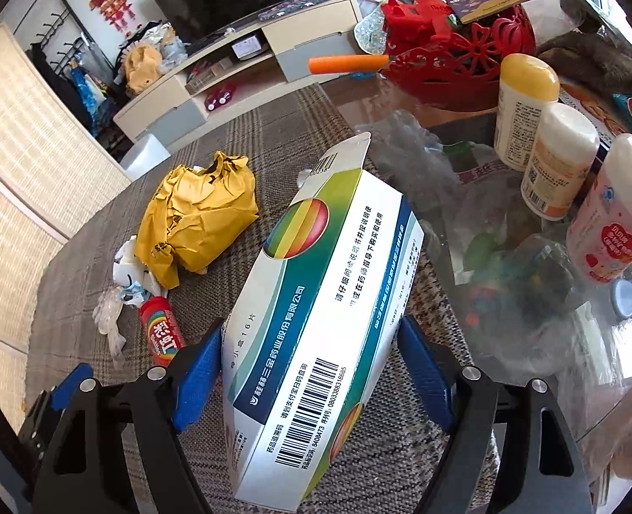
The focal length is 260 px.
1. Pixel (395, 366) and pixel (161, 385): which one is nearer to the camera?
pixel (161, 385)
2. Tell me: pixel (355, 434) or pixel (335, 77), which is nearer the camera?
pixel (355, 434)
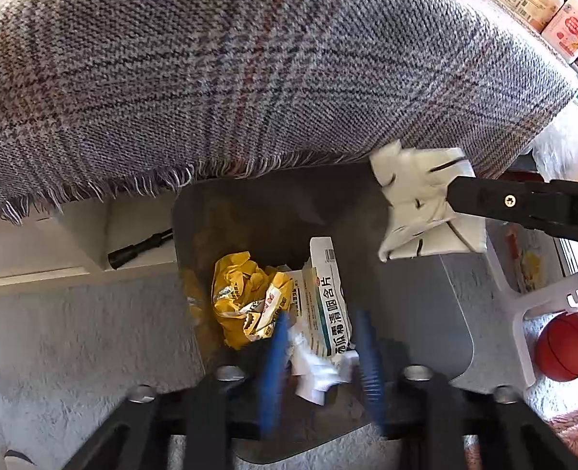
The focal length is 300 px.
3. Pixel (434, 108) and pixel (107, 247): which one is nearer to the camera?
pixel (434, 108)
4. Tell me: pixel (455, 30) or pixel (105, 345), which is nearer the camera?
pixel (455, 30)
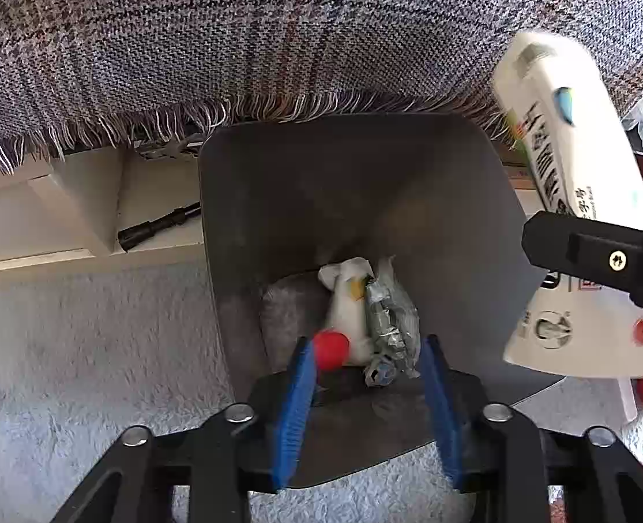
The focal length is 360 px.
5. Pixel (444, 186) and pixel (236, 285): which one is nearer to the camera?
pixel (236, 285)
6. Tell me: pixel (175, 208) or pixel (213, 24), which is nearer the camera?
pixel (213, 24)
